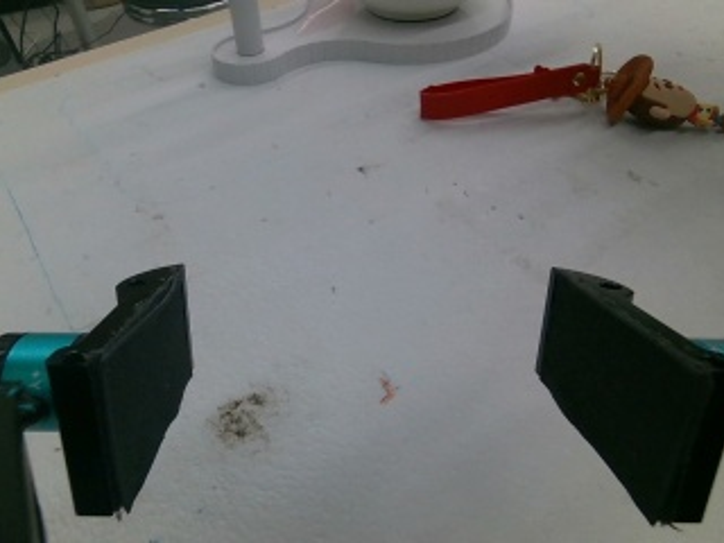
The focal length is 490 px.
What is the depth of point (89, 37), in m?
1.538
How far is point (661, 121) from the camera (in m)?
0.287
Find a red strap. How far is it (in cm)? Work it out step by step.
Position in the image: (462, 98)
Edges: (422, 106), (598, 73)
Apparent size = √((598 − 422)² + (106 − 73)²) = 179 px
Physical size ≈ 10.9 cm
Depth = focal length × physical size / apparent size = 490 × 10.9 / 179 = 29.8 cm
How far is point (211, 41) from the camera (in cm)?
43.1
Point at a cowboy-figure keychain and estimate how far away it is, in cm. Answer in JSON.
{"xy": [641, 96], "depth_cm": 28.4}
